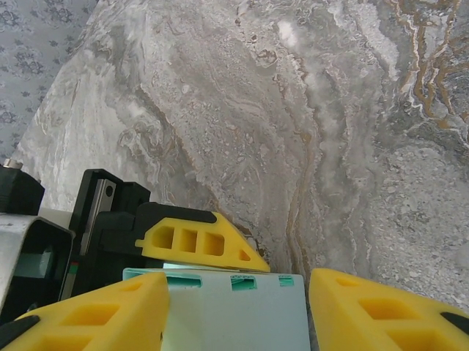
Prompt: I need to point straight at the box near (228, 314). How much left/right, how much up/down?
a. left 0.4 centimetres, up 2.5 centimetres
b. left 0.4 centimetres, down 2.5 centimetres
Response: b

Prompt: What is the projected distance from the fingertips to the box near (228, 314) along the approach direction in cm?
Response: 0.8 centimetres

